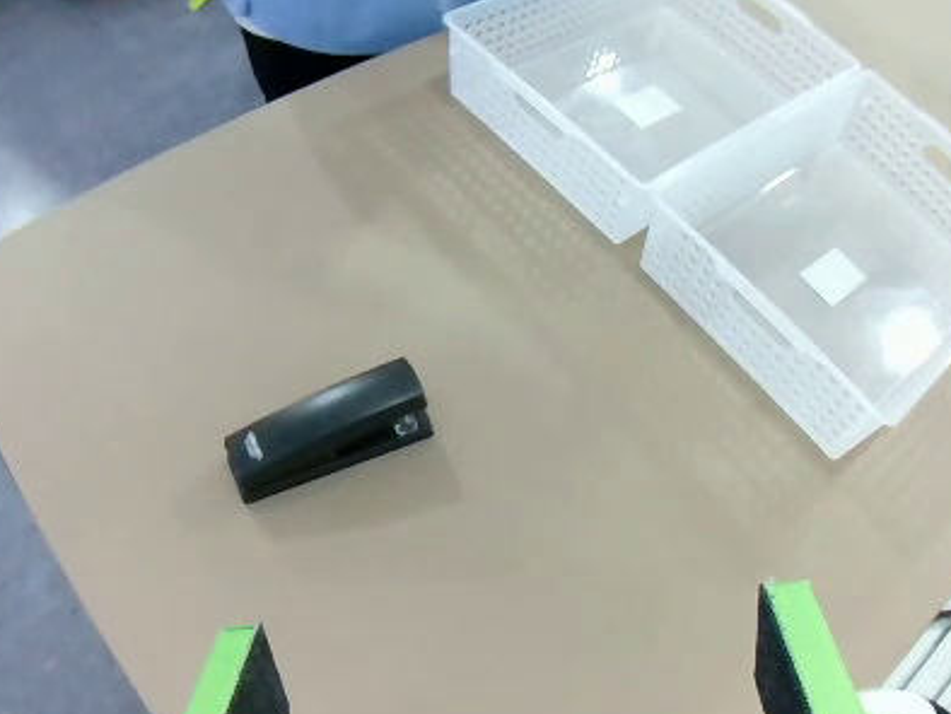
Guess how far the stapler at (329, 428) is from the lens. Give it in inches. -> 18.7 inches
